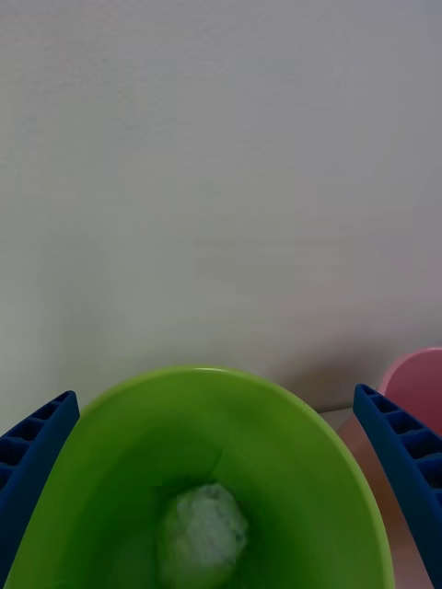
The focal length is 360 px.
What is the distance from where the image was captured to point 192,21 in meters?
0.15

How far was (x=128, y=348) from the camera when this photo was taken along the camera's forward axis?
0.915 ft

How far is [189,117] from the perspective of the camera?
6.76 inches

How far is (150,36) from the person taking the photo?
5.79 inches

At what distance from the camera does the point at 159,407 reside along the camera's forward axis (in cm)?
22.5

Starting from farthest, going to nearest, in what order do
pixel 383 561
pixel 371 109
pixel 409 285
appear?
pixel 409 285 → pixel 371 109 → pixel 383 561

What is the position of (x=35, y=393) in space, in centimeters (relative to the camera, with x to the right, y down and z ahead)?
(-15.2, 8.0, 29.6)

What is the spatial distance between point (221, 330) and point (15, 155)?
18.0 cm

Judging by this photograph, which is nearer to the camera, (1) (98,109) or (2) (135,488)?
(1) (98,109)

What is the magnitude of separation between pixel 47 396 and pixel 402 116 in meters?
0.32

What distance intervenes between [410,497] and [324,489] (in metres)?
0.12

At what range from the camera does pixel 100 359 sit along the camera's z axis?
281 millimetres

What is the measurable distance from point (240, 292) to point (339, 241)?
7.6cm

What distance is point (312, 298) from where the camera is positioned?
0.928 ft

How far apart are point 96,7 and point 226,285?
6.44 inches

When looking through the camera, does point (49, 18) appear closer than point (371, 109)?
Yes

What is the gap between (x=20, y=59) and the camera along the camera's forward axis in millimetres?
144

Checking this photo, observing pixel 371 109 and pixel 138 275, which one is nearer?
pixel 371 109

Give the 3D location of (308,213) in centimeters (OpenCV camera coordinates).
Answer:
(5.5, -5.2, 22.5)

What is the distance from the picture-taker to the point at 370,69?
0.570ft

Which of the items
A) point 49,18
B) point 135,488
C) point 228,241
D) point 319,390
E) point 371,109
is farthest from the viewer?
point 319,390

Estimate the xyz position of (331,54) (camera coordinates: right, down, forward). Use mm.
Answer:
(52, -112, 166)

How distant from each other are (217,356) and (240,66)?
0.22 meters
